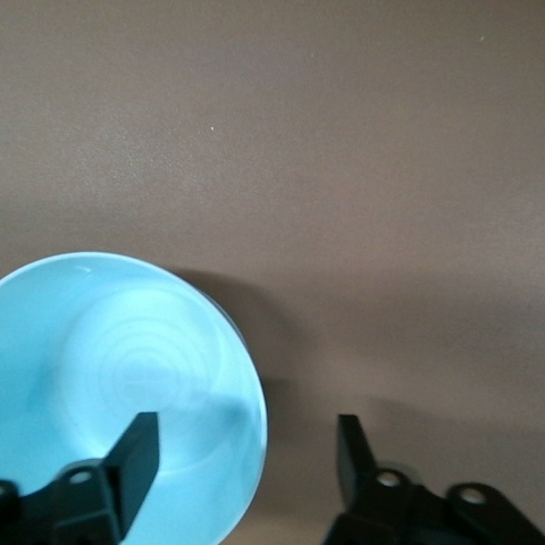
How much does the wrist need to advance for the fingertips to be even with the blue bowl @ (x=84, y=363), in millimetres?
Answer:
The blue bowl @ (x=84, y=363) is 32 mm ahead.
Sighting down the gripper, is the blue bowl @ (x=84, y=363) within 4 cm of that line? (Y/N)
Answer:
N
